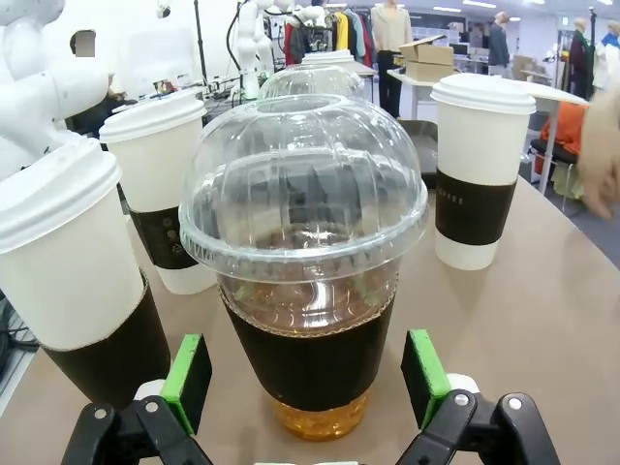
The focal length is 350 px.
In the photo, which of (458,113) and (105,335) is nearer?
(105,335)

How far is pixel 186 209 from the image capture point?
4.31 inches

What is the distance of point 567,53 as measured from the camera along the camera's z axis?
10.391 feet

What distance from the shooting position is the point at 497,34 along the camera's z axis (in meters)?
4.413

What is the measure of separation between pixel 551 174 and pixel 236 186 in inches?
120.66

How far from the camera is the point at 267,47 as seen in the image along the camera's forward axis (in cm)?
246.3

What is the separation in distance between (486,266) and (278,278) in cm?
27.9

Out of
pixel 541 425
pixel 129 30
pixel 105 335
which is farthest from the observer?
pixel 129 30

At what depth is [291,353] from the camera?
0.394 ft

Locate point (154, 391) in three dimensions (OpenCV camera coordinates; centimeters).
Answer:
(-4.9, 4.7, 9.6)

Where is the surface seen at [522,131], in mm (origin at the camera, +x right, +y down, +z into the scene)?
(163, -85, 227)

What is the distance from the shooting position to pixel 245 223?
0.097m

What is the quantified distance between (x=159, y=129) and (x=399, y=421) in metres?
0.246

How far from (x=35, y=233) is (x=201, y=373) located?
82mm

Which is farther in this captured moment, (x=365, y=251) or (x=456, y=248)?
(x=456, y=248)

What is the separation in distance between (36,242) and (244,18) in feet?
7.808

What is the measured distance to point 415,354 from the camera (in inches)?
4.77

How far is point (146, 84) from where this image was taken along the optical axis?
6.474 ft

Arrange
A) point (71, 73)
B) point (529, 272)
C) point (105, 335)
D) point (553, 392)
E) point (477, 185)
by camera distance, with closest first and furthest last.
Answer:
point (105, 335), point (553, 392), point (477, 185), point (529, 272), point (71, 73)

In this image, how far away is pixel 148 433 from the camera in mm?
78

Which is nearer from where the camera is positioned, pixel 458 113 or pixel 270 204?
pixel 270 204

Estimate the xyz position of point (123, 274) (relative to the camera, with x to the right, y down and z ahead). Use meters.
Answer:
(-0.088, 0.015, 0.149)

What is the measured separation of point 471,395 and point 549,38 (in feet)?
22.129
